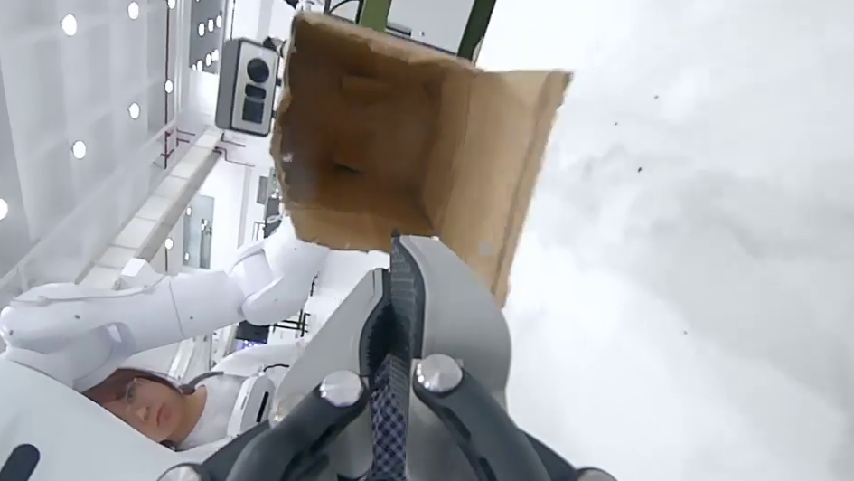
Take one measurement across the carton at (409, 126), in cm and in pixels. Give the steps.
True span ≈ 9.5 cm
Endpoints: (373, 250), (433, 48)
Span in pixels = √((433 − 373)² + (250 − 48)²) = 211 px
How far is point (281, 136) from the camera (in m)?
0.202
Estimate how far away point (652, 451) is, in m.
0.266
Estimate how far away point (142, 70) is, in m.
5.577
